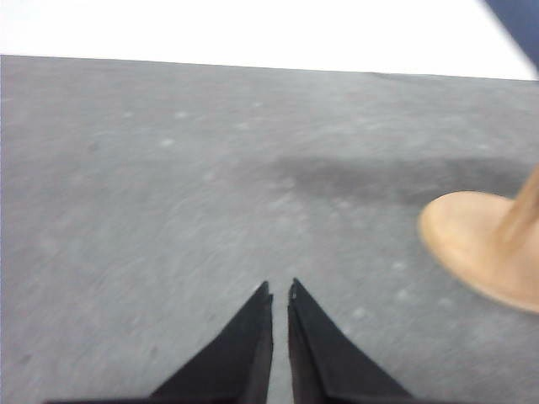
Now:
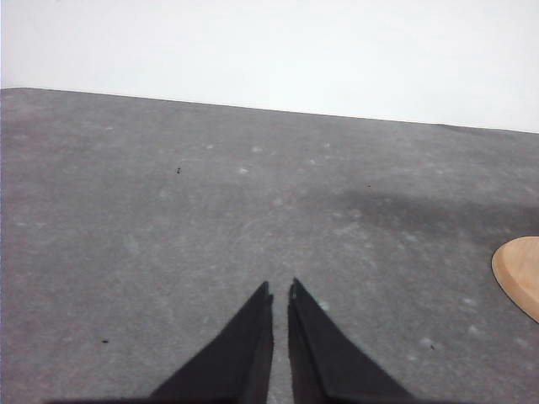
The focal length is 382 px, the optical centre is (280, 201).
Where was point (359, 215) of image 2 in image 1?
[293, 183]
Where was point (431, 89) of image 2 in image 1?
[361, 37]
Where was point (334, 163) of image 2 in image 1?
[266, 126]
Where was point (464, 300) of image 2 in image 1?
[394, 264]
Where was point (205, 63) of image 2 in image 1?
[114, 14]
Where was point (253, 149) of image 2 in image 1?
[178, 115]
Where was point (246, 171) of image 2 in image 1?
[171, 142]
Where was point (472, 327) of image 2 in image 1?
[401, 292]
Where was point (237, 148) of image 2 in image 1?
[160, 115]
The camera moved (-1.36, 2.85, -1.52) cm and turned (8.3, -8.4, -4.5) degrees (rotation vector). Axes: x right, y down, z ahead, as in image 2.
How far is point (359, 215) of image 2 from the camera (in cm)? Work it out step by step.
Same point in image 1: (293, 183)
Lens distortion: small
With the camera's turn undone = (293, 183) rotated by (-8.3, 8.4, 4.5) degrees = (349, 242)
Parallax in y = 242 − 215 = 27 px
Pixels from centre = 242 − 201 = 41 px
Depth = (focal length × move down − pixels from centre × move ahead) ÷ parallax = (382 × 2.85 − 41 × (-1.52)) ÷ 27 = (1088.7 − (-62.32)) ÷ 27 = 1151.02 ÷ 27 = 42.6 cm
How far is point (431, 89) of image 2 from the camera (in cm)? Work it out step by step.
Same point in image 1: (361, 37)
Lens distortion: small
With the camera's turn undone = (361, 37) rotated by (-8.3, 8.4, 4.5) degrees = (427, 102)
Parallax in y = 102 − 89 = 13 px
Pixels from centre = 102 − 201 = -99 px
Depth = (focal length × move down − pixels from centre × move ahead) ÷ parallax = (382 × 2.85 − (-99) × (-1.52)) ÷ 13 = (1088.7 − 150.48) ÷ 13 = 938.22 ÷ 13 = 72.2 cm
